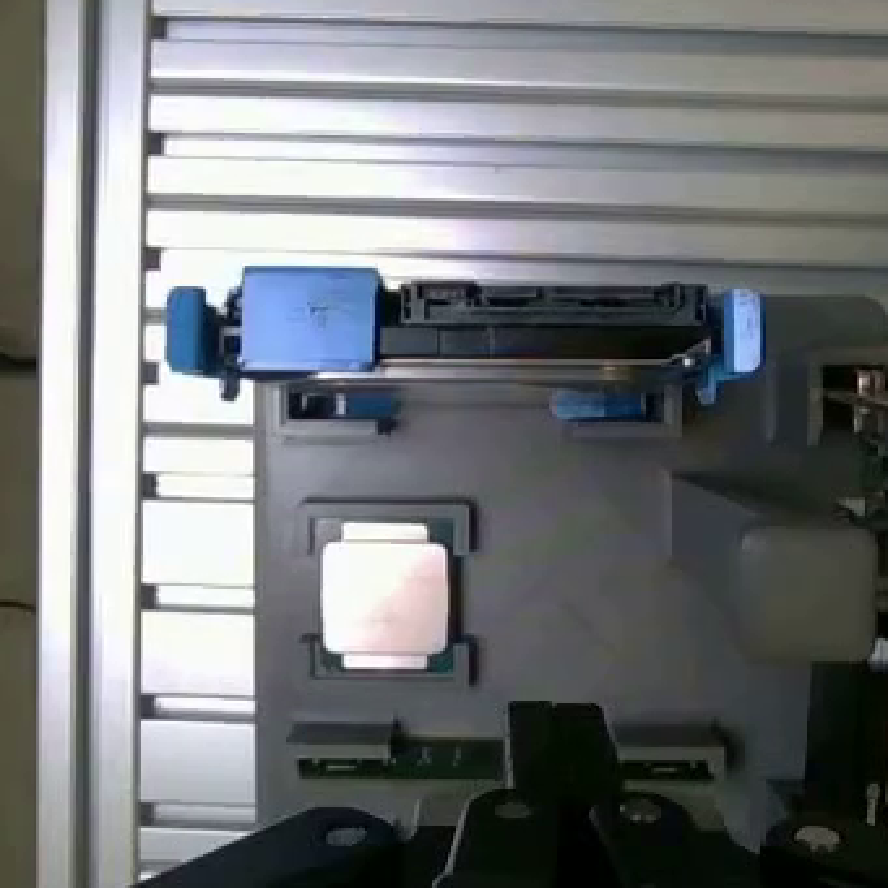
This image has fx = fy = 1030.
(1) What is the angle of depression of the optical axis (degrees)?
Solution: 86
